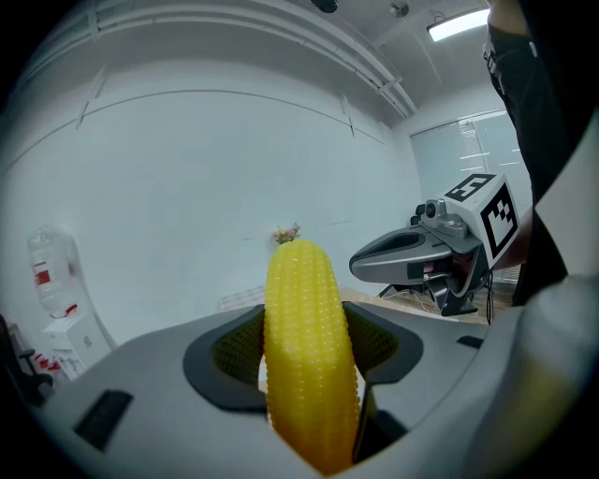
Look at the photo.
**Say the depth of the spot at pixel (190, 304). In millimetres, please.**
629 mm

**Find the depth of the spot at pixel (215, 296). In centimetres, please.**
71.0 cm

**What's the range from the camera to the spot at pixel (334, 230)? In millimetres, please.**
1205 mm

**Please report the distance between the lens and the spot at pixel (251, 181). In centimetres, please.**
84.1 cm

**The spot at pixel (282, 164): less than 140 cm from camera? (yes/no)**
yes

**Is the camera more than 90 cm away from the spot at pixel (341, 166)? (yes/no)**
yes

